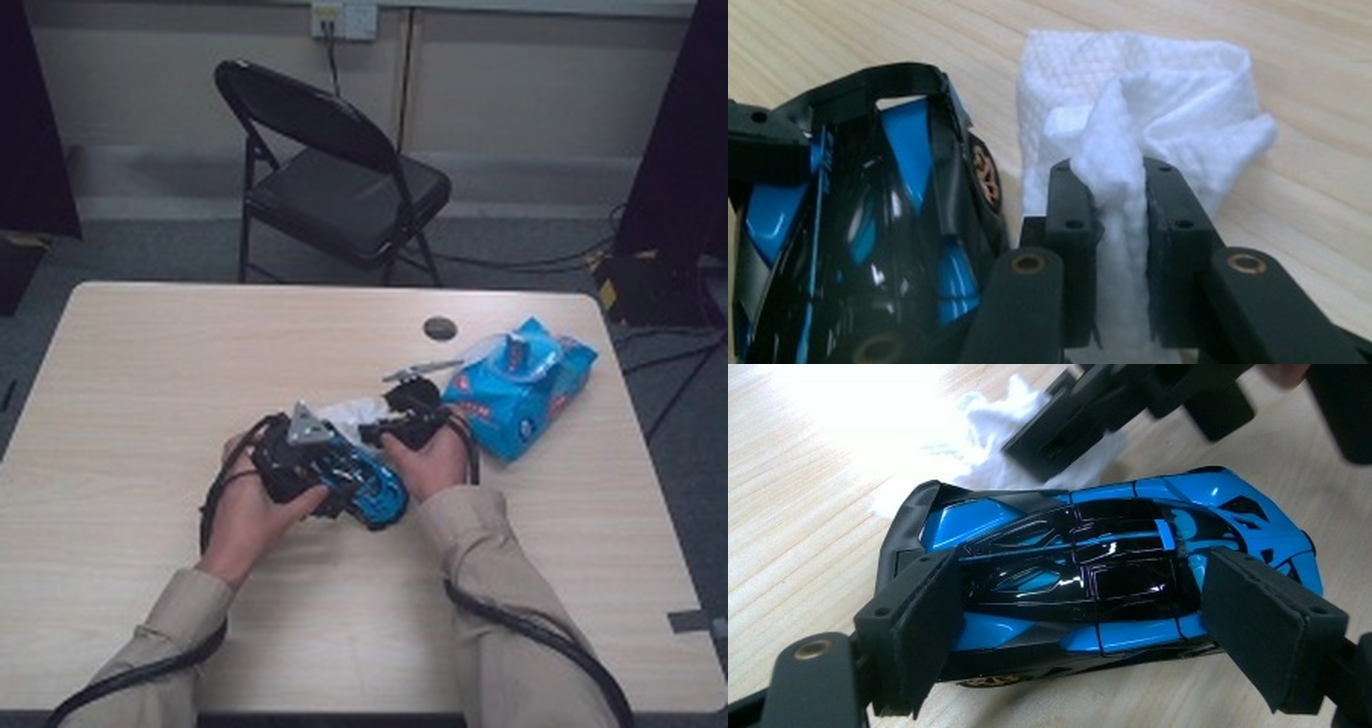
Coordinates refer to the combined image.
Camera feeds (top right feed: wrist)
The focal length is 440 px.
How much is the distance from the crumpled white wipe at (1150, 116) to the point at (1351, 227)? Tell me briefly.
roughly 55 mm
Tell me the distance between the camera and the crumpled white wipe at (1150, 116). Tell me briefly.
Close to 97 mm.
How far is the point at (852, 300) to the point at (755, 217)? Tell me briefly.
Roughly 41 mm in a straight line.
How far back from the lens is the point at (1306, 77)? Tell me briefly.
119 mm.
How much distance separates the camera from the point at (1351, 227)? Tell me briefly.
Looks like 100 mm.
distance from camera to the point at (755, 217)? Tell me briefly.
Maybe 114 mm.
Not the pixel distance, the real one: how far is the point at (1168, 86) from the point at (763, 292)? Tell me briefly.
Around 104 mm.
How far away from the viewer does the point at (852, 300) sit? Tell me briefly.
About 95 mm.
